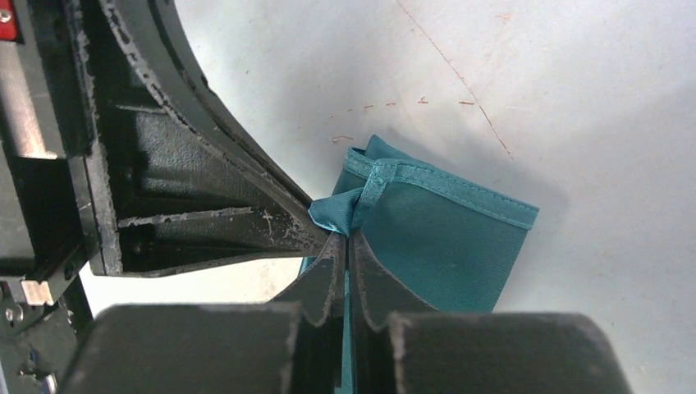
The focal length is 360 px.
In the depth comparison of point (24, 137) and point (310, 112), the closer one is point (24, 137).
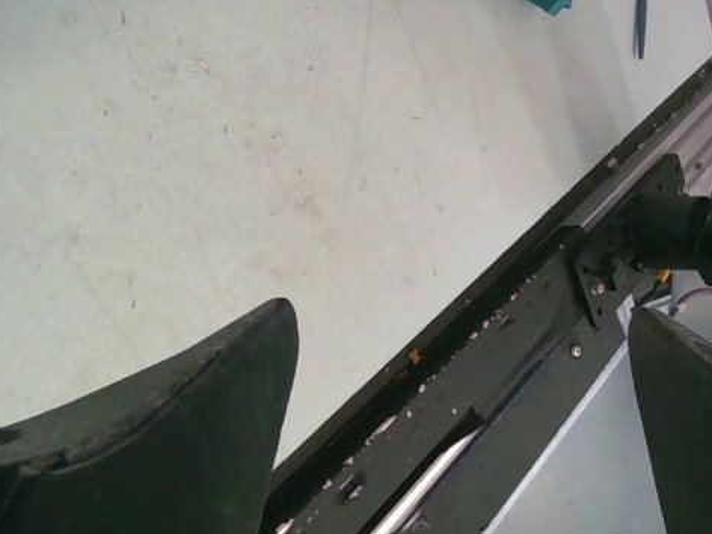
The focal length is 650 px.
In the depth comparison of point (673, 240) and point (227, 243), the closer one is point (227, 243).
